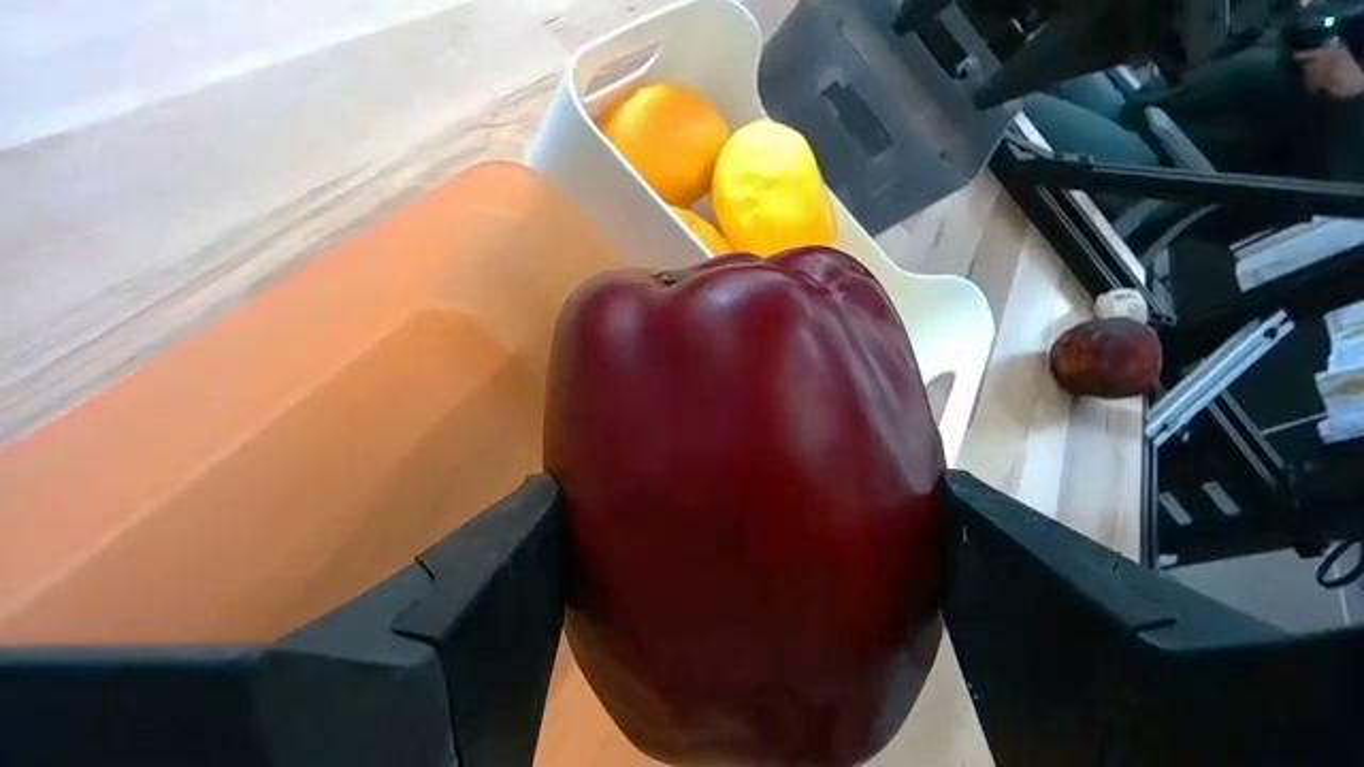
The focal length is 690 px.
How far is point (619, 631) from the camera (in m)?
0.095
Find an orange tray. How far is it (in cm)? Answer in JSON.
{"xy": [258, 476], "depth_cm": 19.7}
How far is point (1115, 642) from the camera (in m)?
0.063
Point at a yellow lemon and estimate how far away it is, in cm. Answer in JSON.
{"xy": [770, 194], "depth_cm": 26.7}
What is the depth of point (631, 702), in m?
0.099
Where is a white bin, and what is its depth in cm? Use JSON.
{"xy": [693, 43], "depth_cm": 29.5}
